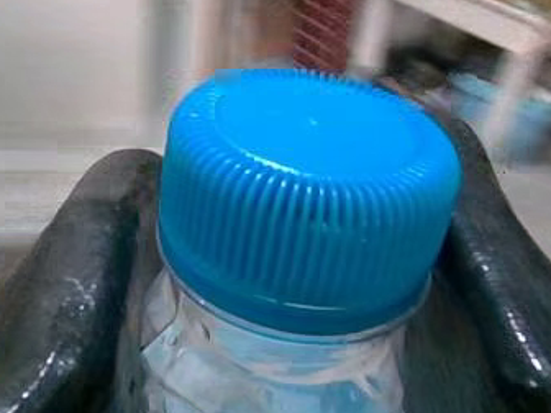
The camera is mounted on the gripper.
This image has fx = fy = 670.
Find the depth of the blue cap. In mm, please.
about 60 millimeters
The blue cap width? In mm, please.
about 29 millimeters
